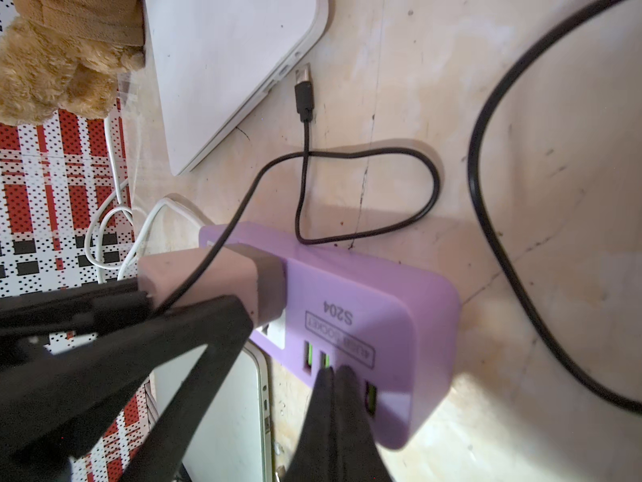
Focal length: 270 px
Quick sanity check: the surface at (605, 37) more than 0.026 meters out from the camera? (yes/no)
Yes.
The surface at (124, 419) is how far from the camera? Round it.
Approx. 55 centimeters.
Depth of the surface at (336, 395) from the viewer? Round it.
Approx. 8 centimeters.
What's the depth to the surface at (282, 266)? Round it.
Approx. 12 centimeters.
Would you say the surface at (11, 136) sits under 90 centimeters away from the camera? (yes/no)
Yes.
